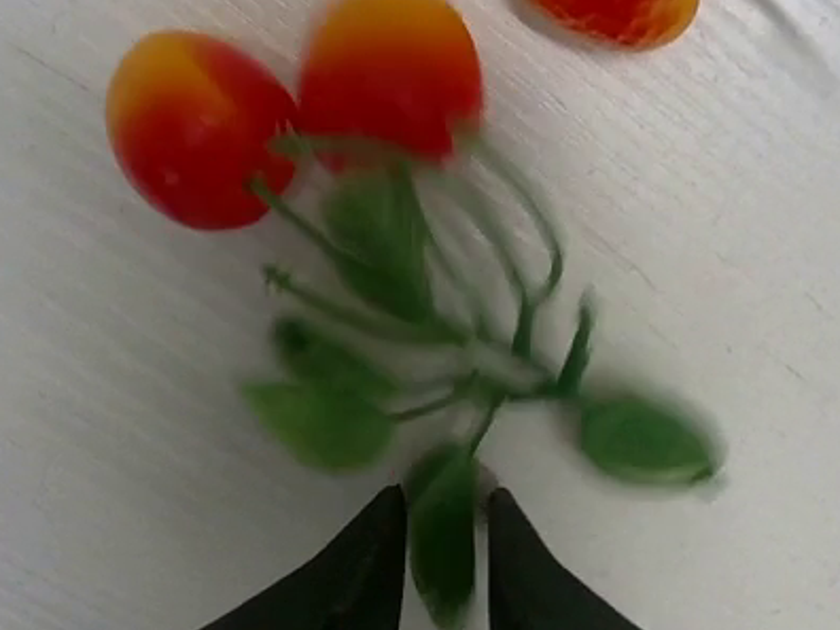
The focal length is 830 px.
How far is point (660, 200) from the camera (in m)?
0.124
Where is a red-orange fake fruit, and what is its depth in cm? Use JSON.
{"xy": [194, 107], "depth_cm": 10.7}
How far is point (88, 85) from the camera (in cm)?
11.5
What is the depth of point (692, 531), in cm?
15.3
